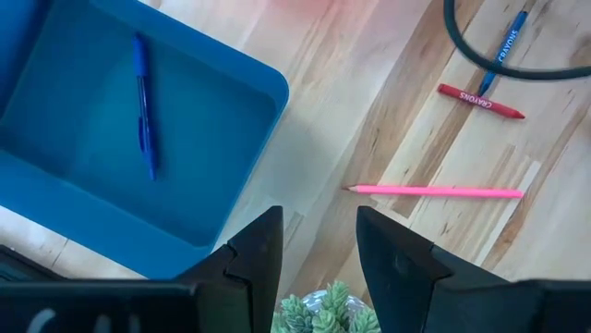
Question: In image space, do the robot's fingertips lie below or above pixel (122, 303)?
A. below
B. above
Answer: B. above

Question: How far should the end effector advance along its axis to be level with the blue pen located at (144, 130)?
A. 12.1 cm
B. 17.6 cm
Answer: B. 17.6 cm

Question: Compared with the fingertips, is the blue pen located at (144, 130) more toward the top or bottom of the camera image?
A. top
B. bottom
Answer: A. top

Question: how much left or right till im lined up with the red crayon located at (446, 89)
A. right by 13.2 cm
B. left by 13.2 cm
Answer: A. right by 13.2 cm

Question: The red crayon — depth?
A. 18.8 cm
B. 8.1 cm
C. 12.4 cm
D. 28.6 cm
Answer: D. 28.6 cm

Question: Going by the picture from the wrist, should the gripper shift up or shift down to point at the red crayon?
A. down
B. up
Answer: B. up

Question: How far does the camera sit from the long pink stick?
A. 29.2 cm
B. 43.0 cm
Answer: A. 29.2 cm

